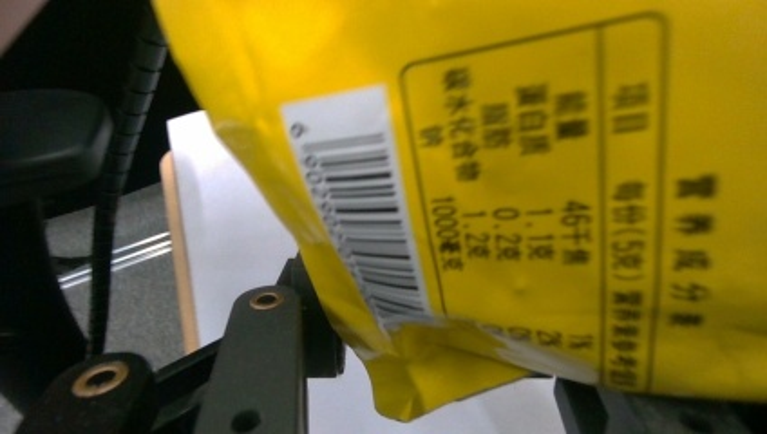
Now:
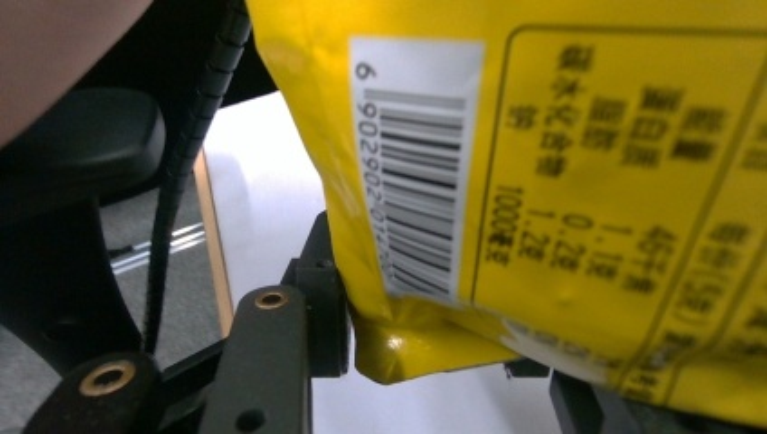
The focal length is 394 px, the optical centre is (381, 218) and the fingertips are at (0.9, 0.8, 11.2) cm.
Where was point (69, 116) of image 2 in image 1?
[9, 114]
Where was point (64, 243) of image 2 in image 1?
[2, 247]
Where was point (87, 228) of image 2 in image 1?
[29, 229]
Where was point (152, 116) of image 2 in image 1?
[99, 117]
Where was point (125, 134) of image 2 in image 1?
[68, 134]
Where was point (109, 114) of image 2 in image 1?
[52, 114]
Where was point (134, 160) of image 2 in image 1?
[77, 159]
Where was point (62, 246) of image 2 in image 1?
[0, 251]
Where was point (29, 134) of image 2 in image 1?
out of view
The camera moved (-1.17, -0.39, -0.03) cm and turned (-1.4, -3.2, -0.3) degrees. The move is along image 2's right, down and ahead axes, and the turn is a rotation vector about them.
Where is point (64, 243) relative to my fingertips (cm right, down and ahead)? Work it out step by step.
Same point in image 1: (2, 247)
Lens distortion: small
Without the rotation = (2, 247) rotated by (1.4, 3.2, 0.3) degrees = (43, 234)
Disparity in x = 43 − 64 = -21 px
Pixels from centre = 43 − 381 = -338 px
Depth = (focal length × move right − pixels from centre × move ahead) / disparity = (394 × (-1.17) − (-338) × (-0.03)) / (-21) = (-460.98 − 10.14) / (-21) = -471.12 / (-21) = 22.4 cm
Right of the camera ≈ -18.3 cm
Down from the camera ≈ 1.5 cm
Offset = (right, down, depth) − fingertips = (-18.3, 1.5, 22.4) − (0.9, 0.8, 11.2) = (-19.2, 0.7, 11.2) cm
Is that point where the fingertips would close? no
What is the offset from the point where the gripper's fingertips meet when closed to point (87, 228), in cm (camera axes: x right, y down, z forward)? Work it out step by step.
Same point in image 1: (29, 229)
Lens distortion: small
Without the rotation = (29, 229) rotated by (1.4, 3.2, 0.3) degrees = (67, 217)
Disparity in x = 67 − 87 = -20 px
Pixels from centre = 67 − 381 = -314 px
Depth = (focal length × move right − pixels from centre × move ahead) / disparity = (394 × (-1.17) − (-314) × (-0.03)) / (-20) = (-460.98 − 9.42) / (-20) = -470.4 / (-20) = 23.5 cm
Right of the camera ≈ -17.8 cm
Down from the camera ≈ 0.6 cm
Offset = (right, down, depth) − fingertips = (-17.8, 0.6, 23.5) − (0.9, 0.8, 11.2) = (-18.7, -0.2, 12.3) cm
Is that point where the fingertips would close? no
